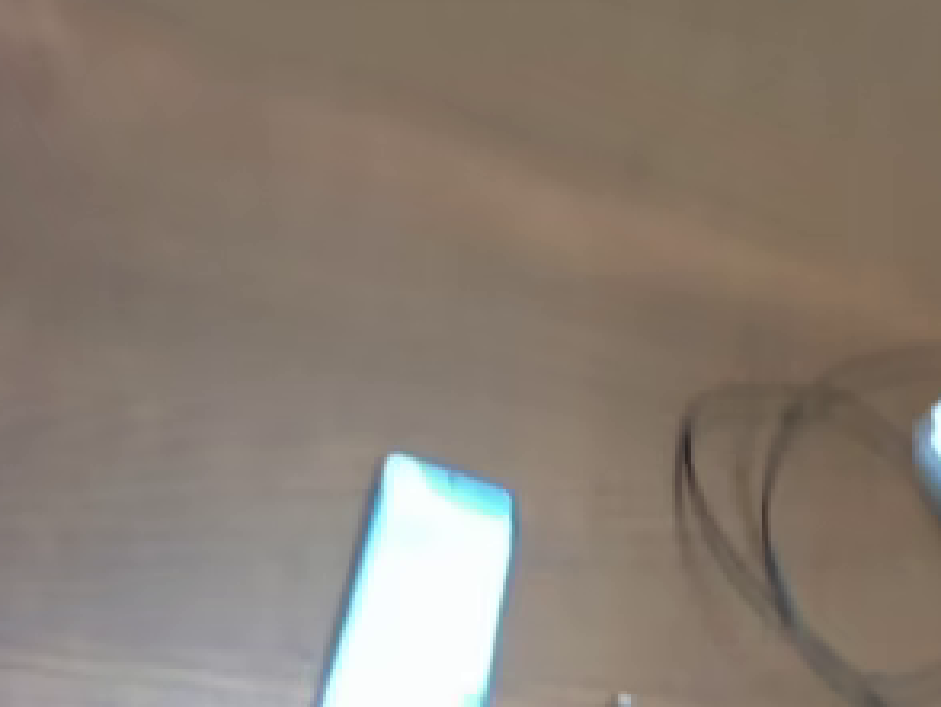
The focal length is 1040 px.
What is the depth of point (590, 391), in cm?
63.7
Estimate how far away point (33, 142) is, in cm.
53.7
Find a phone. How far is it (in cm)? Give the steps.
Position in the image: (417, 647)
Edges: (344, 614), (493, 651)
Apparent size = √((493 − 344)² + (651 − 614)²) = 154 px
Real size ≈ 7.5 cm
Depth = focal length × real size ÷ apparent size = 1040 × 7.5 ÷ 154 = 50.6 cm
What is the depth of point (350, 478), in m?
0.534
